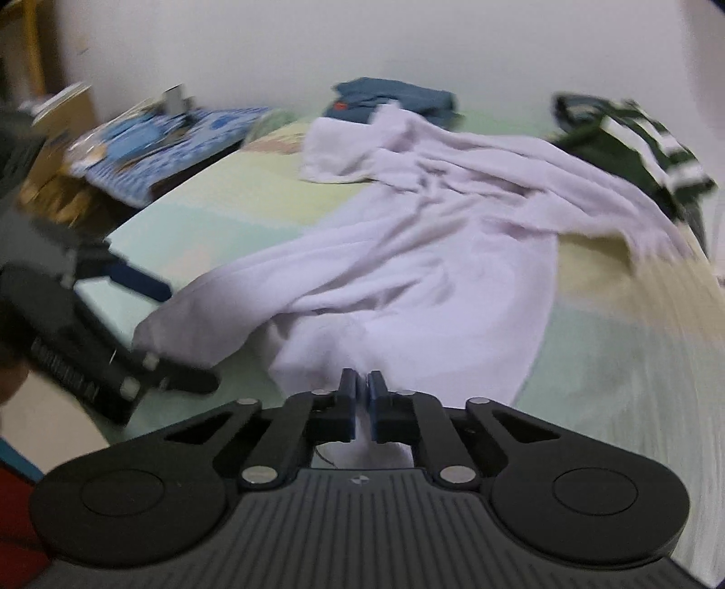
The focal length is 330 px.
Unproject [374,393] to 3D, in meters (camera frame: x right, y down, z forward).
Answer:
(0.004, 0.032, 0.106)

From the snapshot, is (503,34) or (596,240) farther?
(503,34)

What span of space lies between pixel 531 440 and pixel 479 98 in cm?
75.0

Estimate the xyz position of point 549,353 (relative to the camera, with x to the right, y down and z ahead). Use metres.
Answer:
(0.127, 0.041, 0.200)

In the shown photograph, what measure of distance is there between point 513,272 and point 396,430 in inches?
8.10

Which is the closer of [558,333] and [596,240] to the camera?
[558,333]

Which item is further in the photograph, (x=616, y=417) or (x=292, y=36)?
(x=292, y=36)

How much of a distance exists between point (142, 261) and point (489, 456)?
34.6 centimetres

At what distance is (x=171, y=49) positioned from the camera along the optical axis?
772mm

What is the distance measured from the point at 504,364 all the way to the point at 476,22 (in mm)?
695

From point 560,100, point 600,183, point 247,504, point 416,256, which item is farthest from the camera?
point 560,100

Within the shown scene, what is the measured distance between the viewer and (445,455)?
0.061 m

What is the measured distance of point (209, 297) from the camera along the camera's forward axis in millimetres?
204

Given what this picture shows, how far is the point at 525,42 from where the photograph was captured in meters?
0.481

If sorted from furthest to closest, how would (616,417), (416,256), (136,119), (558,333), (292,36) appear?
1. (136,119)
2. (292,36)
3. (416,256)
4. (558,333)
5. (616,417)

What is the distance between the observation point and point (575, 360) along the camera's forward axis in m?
0.196

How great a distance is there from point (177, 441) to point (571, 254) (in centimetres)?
34.6

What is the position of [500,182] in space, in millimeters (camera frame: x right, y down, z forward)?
(160, -128, 351)

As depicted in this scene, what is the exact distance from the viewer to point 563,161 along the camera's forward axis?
340 millimetres

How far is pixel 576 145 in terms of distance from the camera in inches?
15.92

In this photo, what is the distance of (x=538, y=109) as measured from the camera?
1.871 ft

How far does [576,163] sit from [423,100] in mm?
289

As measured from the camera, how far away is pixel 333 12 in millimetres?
588
